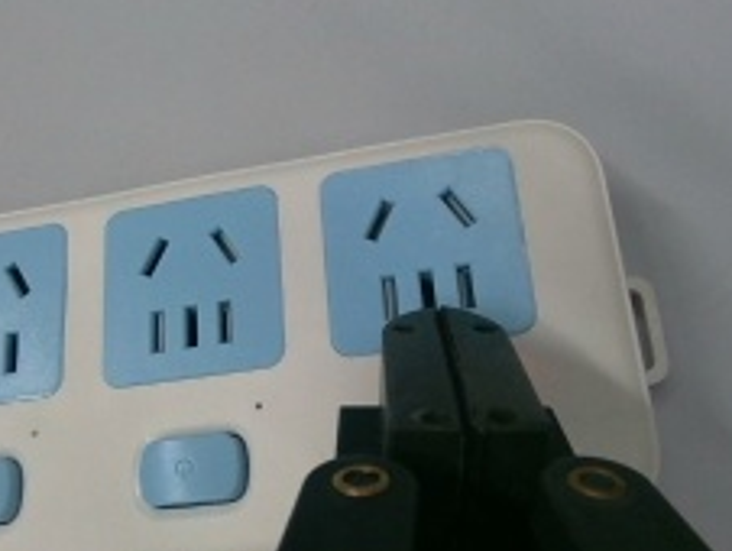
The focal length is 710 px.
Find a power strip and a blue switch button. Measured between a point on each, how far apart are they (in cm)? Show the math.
Power strip: at (63, 374), depth ≈ 12.6 cm
Blue switch button: at (192, 471), depth ≈ 11.6 cm
Offset in the image plane ≈ 3.0 cm
Depth offset = 12.6 − 11.6 = 1.0 cm
Straight-line distance = √(offset in the image plane² + depth offset²) = √(3.0² + 1.0²) = 3.2 cm
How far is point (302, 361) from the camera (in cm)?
11.8
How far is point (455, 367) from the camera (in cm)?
8.4
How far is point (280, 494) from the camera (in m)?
0.113
